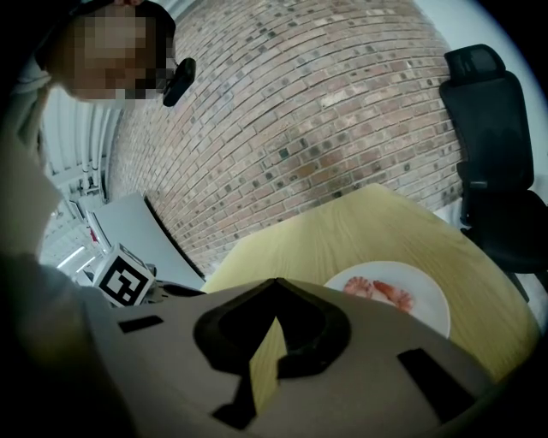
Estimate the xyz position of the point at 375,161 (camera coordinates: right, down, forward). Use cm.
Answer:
(46.2, -24.3, 48.3)

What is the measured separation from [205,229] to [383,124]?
1287 mm

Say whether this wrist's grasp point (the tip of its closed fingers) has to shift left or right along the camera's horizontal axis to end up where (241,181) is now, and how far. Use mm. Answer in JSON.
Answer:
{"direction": "left", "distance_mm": 180}

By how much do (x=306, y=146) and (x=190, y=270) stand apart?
152.4 centimetres

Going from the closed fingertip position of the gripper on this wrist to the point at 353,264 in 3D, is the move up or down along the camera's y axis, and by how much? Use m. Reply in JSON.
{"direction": "down", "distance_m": 0.028}

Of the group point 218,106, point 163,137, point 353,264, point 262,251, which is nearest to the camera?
point 353,264

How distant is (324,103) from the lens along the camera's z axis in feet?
1.434

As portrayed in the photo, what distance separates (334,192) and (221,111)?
724 mm

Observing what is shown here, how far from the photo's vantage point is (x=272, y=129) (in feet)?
1.780

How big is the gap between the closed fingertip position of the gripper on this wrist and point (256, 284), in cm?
1.3

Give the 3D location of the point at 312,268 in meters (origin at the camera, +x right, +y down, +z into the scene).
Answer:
(0.068, 0.100, 0.223)

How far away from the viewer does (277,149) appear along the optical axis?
579mm

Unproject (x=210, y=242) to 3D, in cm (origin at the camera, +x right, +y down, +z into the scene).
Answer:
(-54.6, 24.2, 100.3)

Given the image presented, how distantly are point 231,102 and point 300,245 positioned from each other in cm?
73.6

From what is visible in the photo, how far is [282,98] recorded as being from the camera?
0.468 metres

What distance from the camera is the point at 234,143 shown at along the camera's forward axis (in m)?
0.610

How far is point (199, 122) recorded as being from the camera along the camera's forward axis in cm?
59.4

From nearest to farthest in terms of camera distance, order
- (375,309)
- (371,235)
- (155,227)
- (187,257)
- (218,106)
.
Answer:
(375,309) → (371,235) → (218,106) → (155,227) → (187,257)

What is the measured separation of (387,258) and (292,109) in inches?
24.96

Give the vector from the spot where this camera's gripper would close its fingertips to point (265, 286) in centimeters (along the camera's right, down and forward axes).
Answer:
(-0.1, 0.5, -1.2)

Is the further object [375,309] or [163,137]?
[163,137]

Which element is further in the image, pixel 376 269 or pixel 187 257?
pixel 187 257

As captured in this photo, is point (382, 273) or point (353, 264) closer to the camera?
point (382, 273)

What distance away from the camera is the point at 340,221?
0.999 feet

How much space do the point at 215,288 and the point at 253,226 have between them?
1.671 feet

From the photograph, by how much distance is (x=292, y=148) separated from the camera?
0.562 meters

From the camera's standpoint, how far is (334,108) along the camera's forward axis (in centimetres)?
43.7
